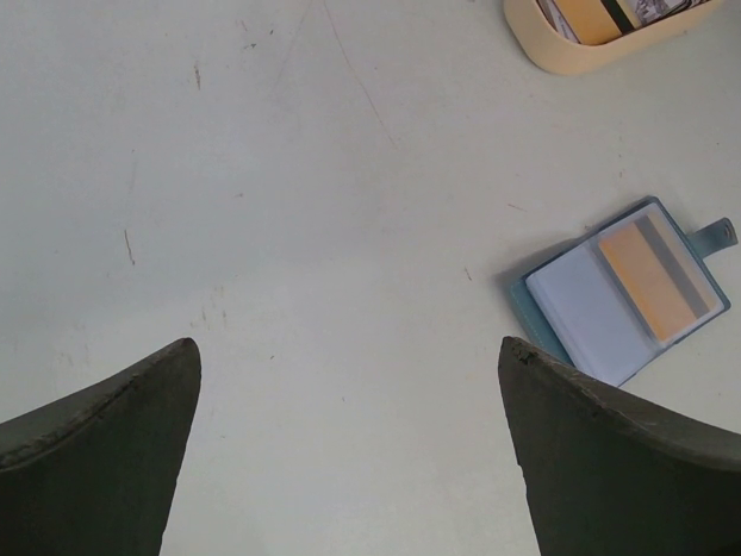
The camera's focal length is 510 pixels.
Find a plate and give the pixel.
No plate visible.

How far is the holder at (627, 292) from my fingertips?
Approx. 30.2 centimeters.

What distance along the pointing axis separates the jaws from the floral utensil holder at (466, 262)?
Not in the image.

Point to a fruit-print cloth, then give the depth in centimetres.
Not visible.

